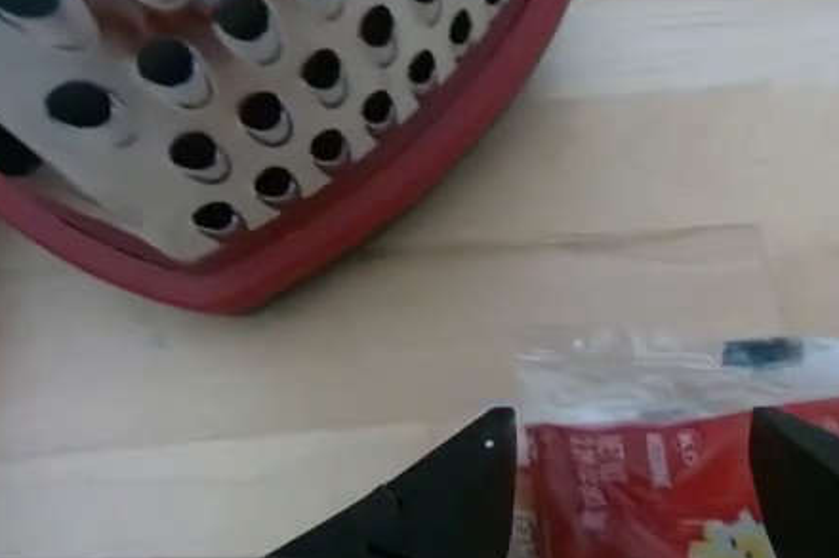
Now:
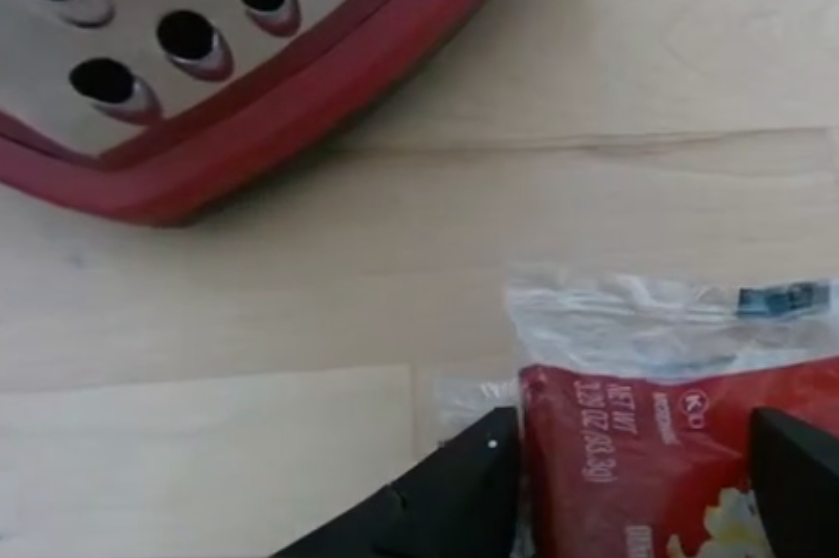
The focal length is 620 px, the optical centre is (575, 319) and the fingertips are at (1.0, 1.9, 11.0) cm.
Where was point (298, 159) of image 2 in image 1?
[337, 258]
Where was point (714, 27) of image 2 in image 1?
[666, 146]
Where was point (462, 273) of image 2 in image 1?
[466, 347]
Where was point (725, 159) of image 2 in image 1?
[675, 250]
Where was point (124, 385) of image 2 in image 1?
[194, 443]
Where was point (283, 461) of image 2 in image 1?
[320, 504]
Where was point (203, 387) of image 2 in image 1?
[257, 444]
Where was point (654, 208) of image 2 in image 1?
[620, 291]
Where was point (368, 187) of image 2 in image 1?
[391, 280]
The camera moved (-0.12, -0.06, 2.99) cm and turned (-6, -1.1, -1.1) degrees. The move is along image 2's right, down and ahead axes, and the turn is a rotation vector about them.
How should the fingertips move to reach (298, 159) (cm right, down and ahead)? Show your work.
In image 1: (337, 258)
Lens distortion: small
Corrected for the turn = (337, 258) rotated by (6, 1.1, 1.1) degrees = (349, 188)
Disparity in x = 349 - 298 = 51 px
Pixels from centre = 349 - 575 = -226 px
Depth = (focal length * move right - pixels from centre * move ahead) / disparity = (620 * (-0.12) - (-226) * 2.99) / 51 = (-74.4 - (-675.74)) / 51 = 601.34 / 51 = 11.8 cm
Right of the camera = (x - centre x) * depth / focal length = (298 - 575) * 11.8 / 620 = -5.3 cm
Down from the camera = (y - centre y) * depth / focal length = (159 - 319) * 11.8 / 620 = -3.0 cm
From the fingertips = (right, down, depth) - fingertips = (-5.3, -3.0, 11.8) - (1.0, 1.9, 11.0) = (-6.3, -4.9, 0.8) cm
Between the fingers? no
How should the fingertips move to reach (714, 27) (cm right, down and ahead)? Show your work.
In image 1: (666, 146)
Lens distortion: small
Corrected for the turn = (666, 146) rotated by (6, 1.1, 1.1) degrees = (686, 75)
Disparity in y = 75 - 27 = 48 px
Pixels from centre = 75 - 319 = -244 px
Depth = (focal length * move down - pixels from centre * move ahead) / disparity = (620 * (-0.06) - (-244) * 2.99) / 48 = (-37.2 - (-729.56)) / 48 = 692.36 / 48 = 14.4 cm
Right of the camera = (x - centre x) * depth / focal length = (714 - 575) * 14.4 / 620 = 3.2 cm
Down from the camera = (y - centre y) * depth / focal length = (27 - 319) * 14.4 / 620 = -6.8 cm
From the fingertips = (right, down, depth) - fingertips = (3.2, -6.8, 14.4) - (1.0, 1.9, 11.0) = (2.2, -8.7, 3.4) cm
Between the fingers? no
